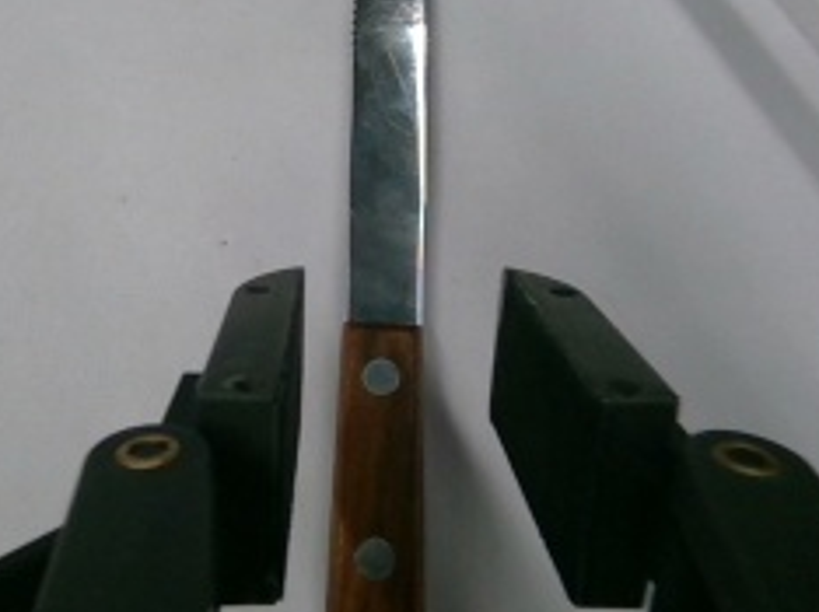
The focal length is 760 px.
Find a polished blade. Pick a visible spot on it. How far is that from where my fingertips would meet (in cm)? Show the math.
Where the fingertips would meet: pixel (384, 317), depth ≈ 11.2 cm
Polished blade: pixel (390, 89), depth ≈ 14.7 cm
Forward = object depth - fingertip depth = 14.7 - 11.2 = 3.5 cm
Right of the fingertips ≈ 0.4 cm
Down from the fingertips ≈ -4.2 cm
Distance = √(forward² + right² + down²) = √(3.5² + 0.4² + (-4.2)²) = 5.5 cm
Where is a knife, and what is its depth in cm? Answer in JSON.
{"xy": [372, 599], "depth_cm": 11.1}
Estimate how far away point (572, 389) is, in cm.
7.6
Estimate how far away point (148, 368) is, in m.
0.134
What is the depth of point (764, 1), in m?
0.149
